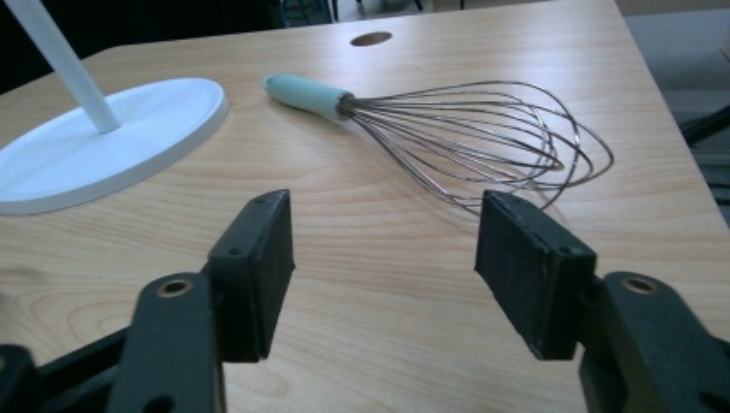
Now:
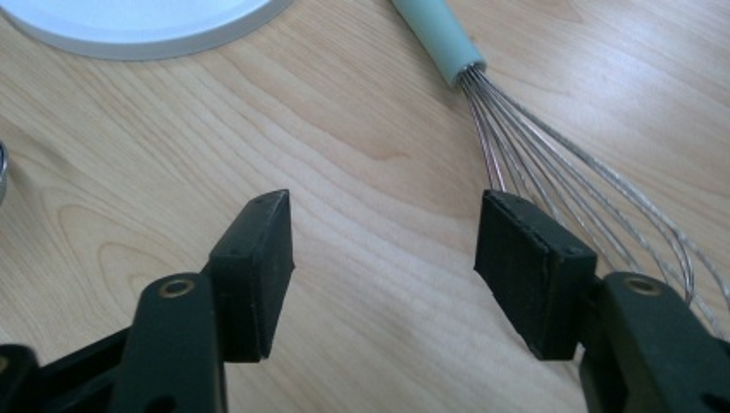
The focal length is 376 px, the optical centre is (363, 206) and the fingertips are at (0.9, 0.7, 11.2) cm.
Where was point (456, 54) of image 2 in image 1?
[326, 97]
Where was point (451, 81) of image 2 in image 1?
[336, 117]
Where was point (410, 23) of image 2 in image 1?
[296, 104]
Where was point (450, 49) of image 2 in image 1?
[320, 96]
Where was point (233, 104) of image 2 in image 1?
[178, 191]
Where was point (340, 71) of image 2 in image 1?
[257, 147]
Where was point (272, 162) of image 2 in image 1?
[217, 209]
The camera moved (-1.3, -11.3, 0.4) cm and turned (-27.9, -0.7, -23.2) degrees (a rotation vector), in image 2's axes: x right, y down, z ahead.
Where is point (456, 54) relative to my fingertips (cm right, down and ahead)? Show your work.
Match in image 1: (326, 97)
Lens distortion: small
With the camera's turn undone = (326, 97) rotated by (27.9, 0.7, 23.2) degrees = (426, -160)
Disparity in y = -160 − 54 = -214 px
Pixels from centre = -160 − 206 = -366 px
Depth = (focal length × move down − pixels from centre × move ahead) / disparity = (376 × (-11.3) − (-366) × 0.4) / (-214) = (-4248.8 − (-146.4)) / (-214) = -4102.4 / (-214) = 19.2 cm
Right of the camera = (x − centre x) × depth / focal length = (456 − 363) × 19.2 / 376 = 4.7 cm
Down from the camera = (y − centre y) × depth / focal length = (54 − 206) × 19.2 / 376 = -7.8 cm
From the fingertips = (right, down, depth) − fingertips = (4.7, -7.8, 19.2) − (0.9, 0.7, 11.2) = (3.8, -8.5, 8.0) cm
Between the fingers? no
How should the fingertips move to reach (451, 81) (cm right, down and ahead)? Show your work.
Match in image 1: (336, 117)
Lens distortion: small
With the camera's turn undone = (336, 117) rotated by (27.9, 0.7, 23.2) degrees = (426, -121)
Disparity in y = -121 − 81 = -202 px
Pixels from centre = -121 − 206 = -327 px
Depth = (focal length × move down − pixels from centre × move ahead) / disparity = (376 × (-11.3) − (-327) × 0.4) / (-202) = (-4248.8 − (-130.8)) / (-202) = -4118 / (-202) = 20.4 cm
Right of the camera = (x − centre x) × depth / focal length = (451 − 363) × 20.4 / 376 = 4.8 cm
Down from the camera = (y − centre y) × depth / focal length = (81 − 206) × 20.4 / 376 = -6.8 cm
From the fingertips = (right, down, depth) − fingertips = (4.8, -6.8, 20.4) − (0.9, 0.7, 11.2) = (3.9, -7.5, 9.2) cm
Between the fingers? no
